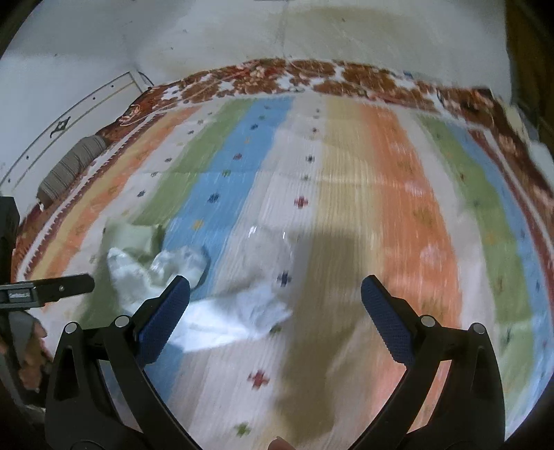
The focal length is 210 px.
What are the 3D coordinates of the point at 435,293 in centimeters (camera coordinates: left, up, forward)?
(-19.5, -9.0, 19.3)

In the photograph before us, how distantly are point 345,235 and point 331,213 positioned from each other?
41 mm

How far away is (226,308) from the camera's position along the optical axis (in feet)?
0.642

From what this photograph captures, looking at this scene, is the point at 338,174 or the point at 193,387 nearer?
the point at 193,387

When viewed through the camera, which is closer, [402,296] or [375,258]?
[402,296]

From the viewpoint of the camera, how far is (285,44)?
71.3 cm

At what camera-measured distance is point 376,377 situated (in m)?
0.149

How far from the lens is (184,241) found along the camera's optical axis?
292 mm

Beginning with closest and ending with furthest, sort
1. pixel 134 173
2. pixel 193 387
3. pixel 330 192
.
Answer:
pixel 193 387, pixel 330 192, pixel 134 173

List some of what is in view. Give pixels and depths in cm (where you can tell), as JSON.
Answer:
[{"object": "grey rolled bolster", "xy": [71, 165]}, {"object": "tissue wad", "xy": [238, 321], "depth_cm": 19.3}, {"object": "bag", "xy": [152, 273], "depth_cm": 20.5}, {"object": "bedspread", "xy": [398, 207], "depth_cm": 28.2}]

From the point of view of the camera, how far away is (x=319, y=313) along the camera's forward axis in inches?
8.06

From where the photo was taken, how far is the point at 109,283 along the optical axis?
24.6cm

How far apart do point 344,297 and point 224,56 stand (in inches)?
44.31

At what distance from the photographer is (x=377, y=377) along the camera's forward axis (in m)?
0.149

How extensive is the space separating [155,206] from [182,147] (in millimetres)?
201

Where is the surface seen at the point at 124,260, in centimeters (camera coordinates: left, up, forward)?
(18.1, -5.0, 20.6)

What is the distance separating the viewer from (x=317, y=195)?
1.028 feet

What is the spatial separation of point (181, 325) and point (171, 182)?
294 millimetres
